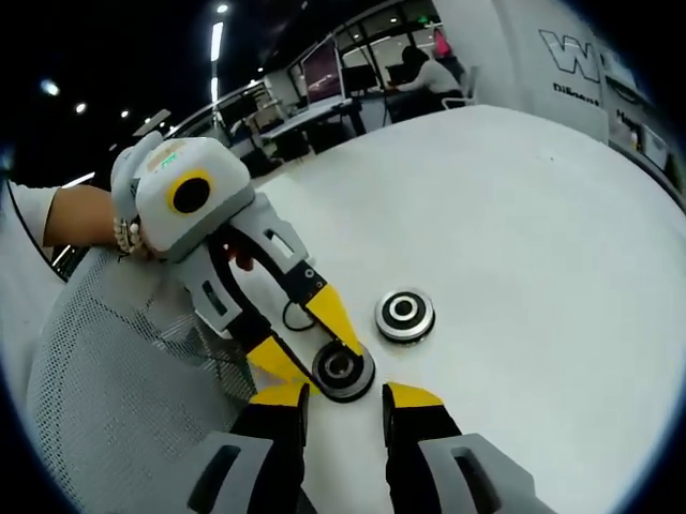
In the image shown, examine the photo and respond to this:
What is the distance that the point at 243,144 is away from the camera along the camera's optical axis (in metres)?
2.953

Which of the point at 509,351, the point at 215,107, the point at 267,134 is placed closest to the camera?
the point at 509,351

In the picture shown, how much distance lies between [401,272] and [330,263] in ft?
0.244

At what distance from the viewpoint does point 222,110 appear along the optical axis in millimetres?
2447

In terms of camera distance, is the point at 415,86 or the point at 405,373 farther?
the point at 415,86

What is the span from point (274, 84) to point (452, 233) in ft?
18.844

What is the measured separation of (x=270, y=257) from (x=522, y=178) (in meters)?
0.356

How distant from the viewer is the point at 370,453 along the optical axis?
0.351 ft

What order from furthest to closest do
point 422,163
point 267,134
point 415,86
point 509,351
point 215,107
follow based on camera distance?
1. point 215,107
2. point 415,86
3. point 267,134
4. point 422,163
5. point 509,351

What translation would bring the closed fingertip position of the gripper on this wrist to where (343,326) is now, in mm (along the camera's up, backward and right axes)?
(29, -9, -6)

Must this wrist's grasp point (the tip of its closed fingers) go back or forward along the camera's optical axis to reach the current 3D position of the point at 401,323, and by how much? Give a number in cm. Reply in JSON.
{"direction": "forward", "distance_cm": 2.1}

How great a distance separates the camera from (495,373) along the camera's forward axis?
0.115 meters

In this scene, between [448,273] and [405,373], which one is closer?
[405,373]

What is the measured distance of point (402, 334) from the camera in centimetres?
14.2

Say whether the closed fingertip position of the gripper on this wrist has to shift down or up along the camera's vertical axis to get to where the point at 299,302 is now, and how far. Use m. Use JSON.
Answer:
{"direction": "up", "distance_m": 0.044}

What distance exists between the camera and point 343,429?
123 millimetres

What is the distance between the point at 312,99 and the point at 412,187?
2.322 feet

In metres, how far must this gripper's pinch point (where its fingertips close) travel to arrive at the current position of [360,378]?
0.007

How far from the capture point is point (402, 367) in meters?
0.142

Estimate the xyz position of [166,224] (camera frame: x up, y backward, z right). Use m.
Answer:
(0.027, -0.095, -0.100)

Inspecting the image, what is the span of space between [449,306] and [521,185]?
23.6 cm

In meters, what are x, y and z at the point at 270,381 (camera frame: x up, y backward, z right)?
(-0.089, -0.162, -0.061)

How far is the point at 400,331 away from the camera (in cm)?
14.3

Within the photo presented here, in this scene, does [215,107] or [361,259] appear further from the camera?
[215,107]

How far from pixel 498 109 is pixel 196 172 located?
107.7 cm

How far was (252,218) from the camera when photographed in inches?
5.64

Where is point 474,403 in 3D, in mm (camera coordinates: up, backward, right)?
(-82, -108, 80)
